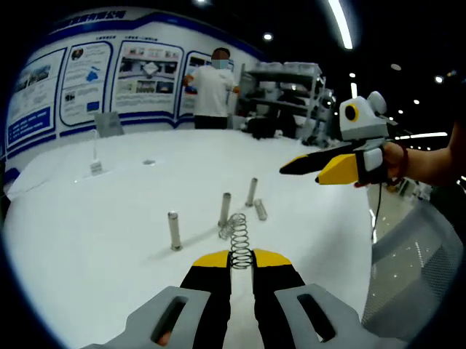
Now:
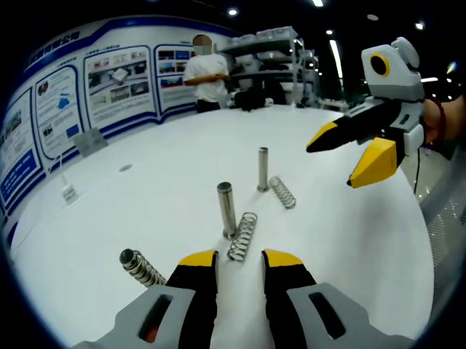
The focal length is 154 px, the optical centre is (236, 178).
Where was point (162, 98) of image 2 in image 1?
[182, 103]
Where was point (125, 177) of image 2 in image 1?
[148, 170]
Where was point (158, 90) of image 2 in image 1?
[181, 94]
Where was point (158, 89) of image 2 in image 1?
[181, 93]
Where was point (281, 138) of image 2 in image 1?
[275, 172]
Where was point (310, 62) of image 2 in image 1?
[328, 100]
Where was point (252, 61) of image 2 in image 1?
[274, 89]
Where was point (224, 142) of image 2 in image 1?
[230, 165]
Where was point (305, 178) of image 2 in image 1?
[280, 205]
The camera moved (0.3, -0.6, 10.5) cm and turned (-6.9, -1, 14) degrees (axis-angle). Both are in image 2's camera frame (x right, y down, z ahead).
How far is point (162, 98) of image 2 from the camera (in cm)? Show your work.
Match in image 1: (182, 103)
Lens distortion: too large to triangulate
Depth ≈ 180.3 cm
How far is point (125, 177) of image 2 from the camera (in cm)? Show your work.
Match in image 1: (148, 170)
Lens distortion: too large to triangulate
Depth ≈ 27.3 cm
